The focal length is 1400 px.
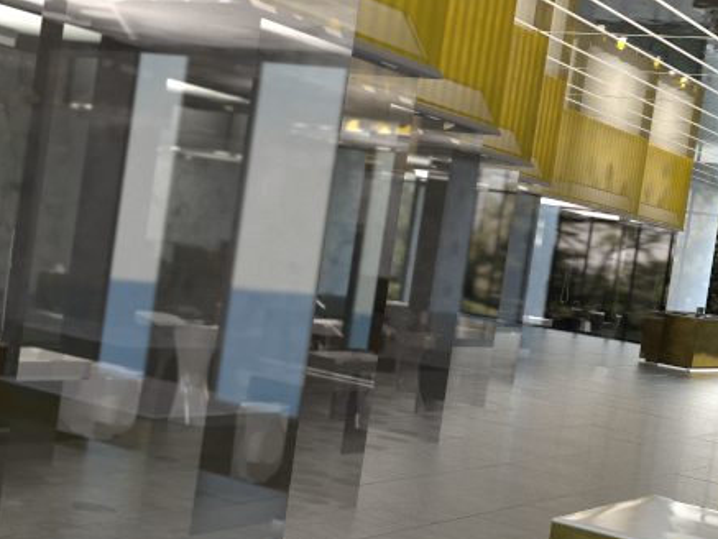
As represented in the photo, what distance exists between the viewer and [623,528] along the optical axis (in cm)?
707

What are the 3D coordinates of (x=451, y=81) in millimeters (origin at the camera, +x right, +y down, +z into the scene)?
(1019, -2145, 16312)

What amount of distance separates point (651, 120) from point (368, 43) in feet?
72.6

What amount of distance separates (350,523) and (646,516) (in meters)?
4.66

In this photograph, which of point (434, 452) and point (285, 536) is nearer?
point (285, 536)

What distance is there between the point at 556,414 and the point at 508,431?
135 inches

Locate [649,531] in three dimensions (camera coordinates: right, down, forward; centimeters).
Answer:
(138, 128, 710)

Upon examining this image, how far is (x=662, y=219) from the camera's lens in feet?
130

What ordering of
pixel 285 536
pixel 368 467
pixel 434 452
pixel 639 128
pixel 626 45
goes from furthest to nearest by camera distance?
pixel 639 128
pixel 626 45
pixel 434 452
pixel 368 467
pixel 285 536

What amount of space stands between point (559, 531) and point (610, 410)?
19.0 meters

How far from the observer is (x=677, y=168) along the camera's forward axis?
40.2 metres

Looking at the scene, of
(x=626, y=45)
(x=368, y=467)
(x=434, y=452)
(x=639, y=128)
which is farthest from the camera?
(x=639, y=128)

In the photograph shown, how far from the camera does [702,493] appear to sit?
16975 millimetres

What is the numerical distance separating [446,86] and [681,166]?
2541 centimetres

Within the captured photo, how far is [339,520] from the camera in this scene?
1189cm

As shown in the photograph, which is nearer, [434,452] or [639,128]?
[434,452]

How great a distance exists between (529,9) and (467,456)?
22.3 ft

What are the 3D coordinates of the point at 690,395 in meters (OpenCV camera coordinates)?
(7.14, 2.76, 32.13)

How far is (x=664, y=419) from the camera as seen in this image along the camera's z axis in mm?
25403

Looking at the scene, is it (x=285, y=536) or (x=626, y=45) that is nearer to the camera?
(x=285, y=536)

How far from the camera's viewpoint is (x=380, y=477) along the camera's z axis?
47.3ft

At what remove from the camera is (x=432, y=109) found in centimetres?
1599

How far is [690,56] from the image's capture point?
22906 millimetres
